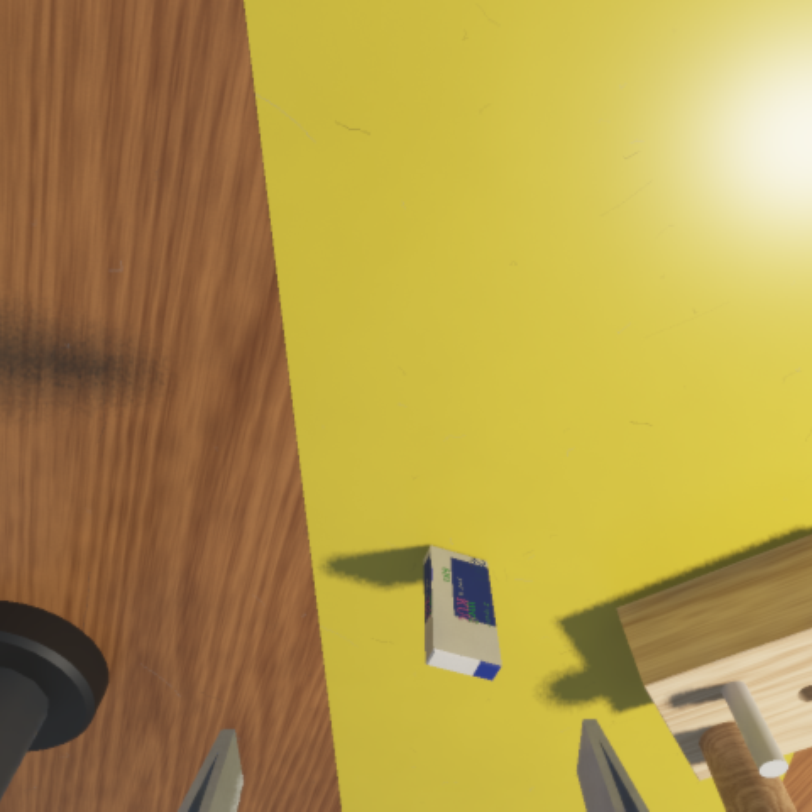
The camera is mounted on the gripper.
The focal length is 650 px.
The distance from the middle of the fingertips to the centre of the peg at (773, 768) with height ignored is 7 inches.
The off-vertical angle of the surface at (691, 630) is 0°.
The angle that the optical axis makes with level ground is 61°.
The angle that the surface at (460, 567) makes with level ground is 90°.
